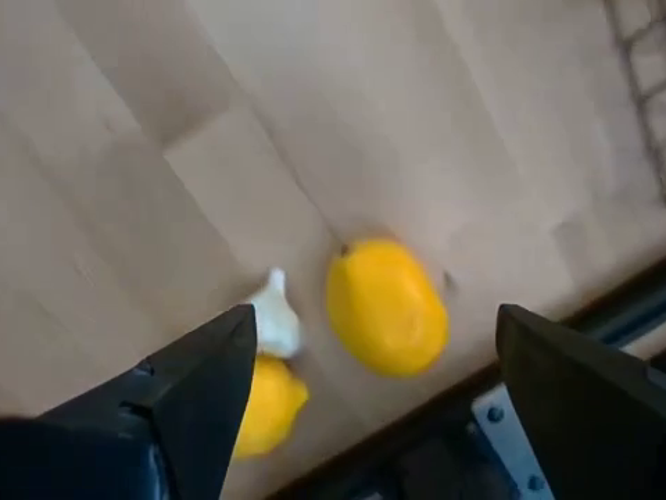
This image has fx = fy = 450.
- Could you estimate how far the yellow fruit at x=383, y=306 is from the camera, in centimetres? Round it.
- 19 cm
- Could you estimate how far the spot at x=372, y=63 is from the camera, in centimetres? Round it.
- 20 cm
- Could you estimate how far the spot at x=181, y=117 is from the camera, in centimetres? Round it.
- 20 cm
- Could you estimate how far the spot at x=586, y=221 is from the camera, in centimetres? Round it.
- 22 cm
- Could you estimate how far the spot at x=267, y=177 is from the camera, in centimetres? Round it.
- 21 cm
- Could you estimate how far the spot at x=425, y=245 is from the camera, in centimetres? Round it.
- 22 cm
